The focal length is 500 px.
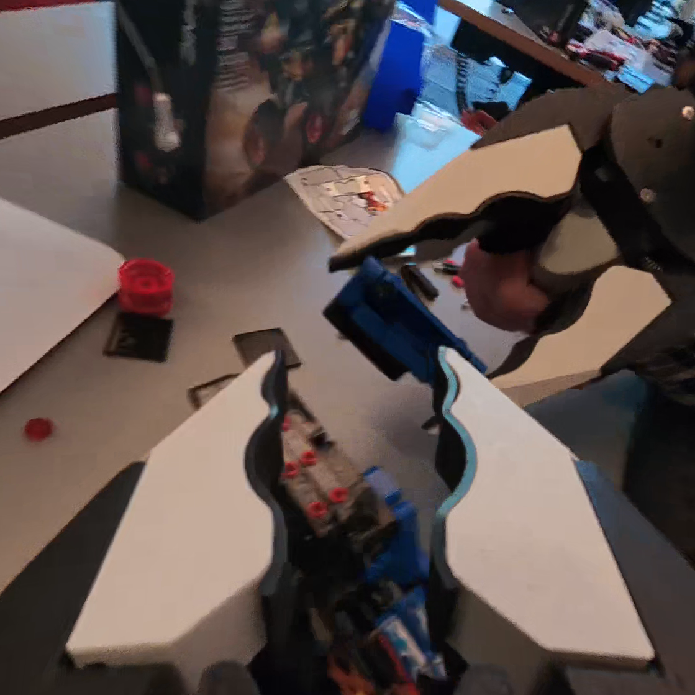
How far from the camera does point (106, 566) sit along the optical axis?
7.0 centimetres

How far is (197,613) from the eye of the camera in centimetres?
6.3

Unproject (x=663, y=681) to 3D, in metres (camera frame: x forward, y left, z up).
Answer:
(0.053, -0.037, -0.040)

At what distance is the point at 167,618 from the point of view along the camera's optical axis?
62mm

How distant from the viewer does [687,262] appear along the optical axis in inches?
7.32

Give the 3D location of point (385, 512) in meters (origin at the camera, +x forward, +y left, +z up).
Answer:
(0.155, -0.012, -0.054)

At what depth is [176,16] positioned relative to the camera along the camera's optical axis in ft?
1.016

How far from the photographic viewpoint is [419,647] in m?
0.151

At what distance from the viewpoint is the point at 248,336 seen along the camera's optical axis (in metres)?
0.317

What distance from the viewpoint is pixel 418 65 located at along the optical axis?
1.799ft

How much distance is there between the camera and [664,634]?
5.9 centimetres

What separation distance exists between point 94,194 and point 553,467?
1.247ft

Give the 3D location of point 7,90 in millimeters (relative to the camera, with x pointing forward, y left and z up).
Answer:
(437, 271, 200)
